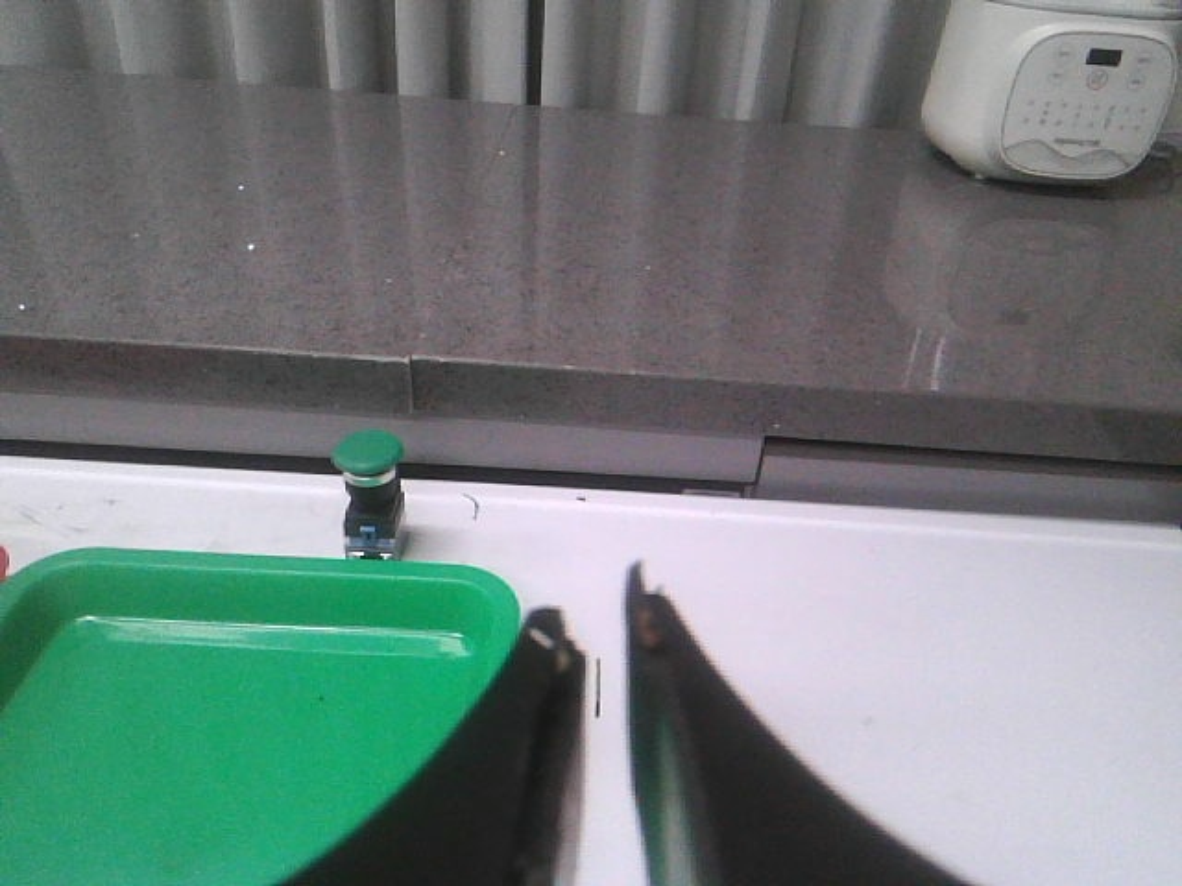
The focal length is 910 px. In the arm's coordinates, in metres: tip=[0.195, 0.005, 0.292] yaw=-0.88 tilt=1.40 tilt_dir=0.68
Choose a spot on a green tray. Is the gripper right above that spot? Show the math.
Green tray: at (211, 711)
Spot straight below the gripper: below the picture
Error right in the picture ≈ -0.179 m
Error up in the picture ≈ 0.222 m
Picture right, in the arm's axes = (cos(yaw), sin(yaw)) = (cos(-0.88), sin(-0.88)) = (0.637, -0.771)
Picture up, in the arm's axes = (-sin(yaw), cos(yaw)) = (0.771, 0.637)
Move = error right × picture right + error up × picture up = -0.179 × (0.637, -0.771) + 0.222 × (0.771, 0.637) = (0.057, 0.279) m
New position = tip + move = (0.195, 0.005) + (0.057, 0.279) = (0.252, 0.284) m
Length of the move = √(0.057² + 0.279²) = 0.285 m
Lined up (within 0.02 m)? 0.285 ≥ 0.02, so no
